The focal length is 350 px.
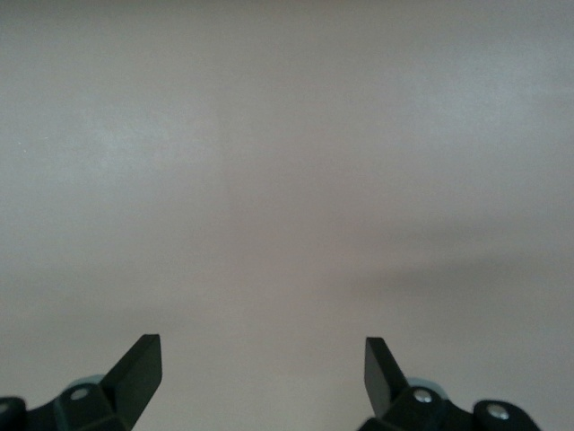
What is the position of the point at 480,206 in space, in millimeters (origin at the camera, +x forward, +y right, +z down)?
(532, 294, -17)

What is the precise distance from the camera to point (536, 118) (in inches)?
20.26

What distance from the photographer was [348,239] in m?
0.538

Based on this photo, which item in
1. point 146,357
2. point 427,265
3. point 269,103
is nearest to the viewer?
point 146,357

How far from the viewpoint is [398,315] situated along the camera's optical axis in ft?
1.819

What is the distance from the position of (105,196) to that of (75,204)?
48 mm

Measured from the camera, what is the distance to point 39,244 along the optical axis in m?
0.535

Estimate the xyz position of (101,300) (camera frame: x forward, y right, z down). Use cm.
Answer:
(54.8, -29.8, 13.3)

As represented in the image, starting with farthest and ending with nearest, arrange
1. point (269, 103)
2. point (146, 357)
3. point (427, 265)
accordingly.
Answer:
point (427, 265)
point (269, 103)
point (146, 357)

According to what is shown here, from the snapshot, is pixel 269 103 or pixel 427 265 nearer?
pixel 269 103

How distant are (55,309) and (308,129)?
49.0cm

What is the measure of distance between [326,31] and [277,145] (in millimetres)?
177

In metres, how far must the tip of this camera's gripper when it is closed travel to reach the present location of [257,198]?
0.377

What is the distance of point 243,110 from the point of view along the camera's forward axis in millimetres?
512

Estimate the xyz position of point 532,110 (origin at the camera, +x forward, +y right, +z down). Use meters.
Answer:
(0.513, 0.363, -0.158)

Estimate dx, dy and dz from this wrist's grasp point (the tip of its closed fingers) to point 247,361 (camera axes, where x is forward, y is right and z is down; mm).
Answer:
(399, -58, 175)

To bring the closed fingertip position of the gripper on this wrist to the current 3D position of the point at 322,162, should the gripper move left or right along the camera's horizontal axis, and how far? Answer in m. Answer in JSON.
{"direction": "right", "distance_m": 0.061}

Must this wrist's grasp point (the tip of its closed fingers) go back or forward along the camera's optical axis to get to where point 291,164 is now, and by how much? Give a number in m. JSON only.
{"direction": "forward", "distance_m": 0.359}

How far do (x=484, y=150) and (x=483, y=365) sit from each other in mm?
349

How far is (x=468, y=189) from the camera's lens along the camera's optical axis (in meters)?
0.528

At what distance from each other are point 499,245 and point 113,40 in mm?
657

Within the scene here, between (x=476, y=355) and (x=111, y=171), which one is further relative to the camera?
(x=476, y=355)

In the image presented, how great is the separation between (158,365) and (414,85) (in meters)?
0.504

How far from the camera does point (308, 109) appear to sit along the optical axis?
512 millimetres

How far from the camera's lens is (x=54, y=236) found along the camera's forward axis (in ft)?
1.752

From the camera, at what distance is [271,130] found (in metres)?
0.516

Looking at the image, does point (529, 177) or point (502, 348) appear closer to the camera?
point (529, 177)
